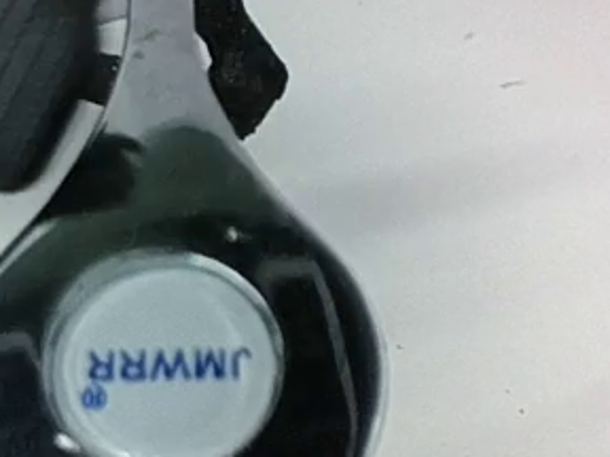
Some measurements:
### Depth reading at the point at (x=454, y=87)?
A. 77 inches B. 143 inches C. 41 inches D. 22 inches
D

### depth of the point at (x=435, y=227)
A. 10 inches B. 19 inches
B

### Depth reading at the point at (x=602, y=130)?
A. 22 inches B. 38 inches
A

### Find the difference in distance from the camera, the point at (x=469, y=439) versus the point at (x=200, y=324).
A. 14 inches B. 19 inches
A

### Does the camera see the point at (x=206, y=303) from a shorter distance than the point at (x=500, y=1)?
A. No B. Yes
B

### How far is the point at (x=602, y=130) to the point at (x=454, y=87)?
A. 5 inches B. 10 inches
A

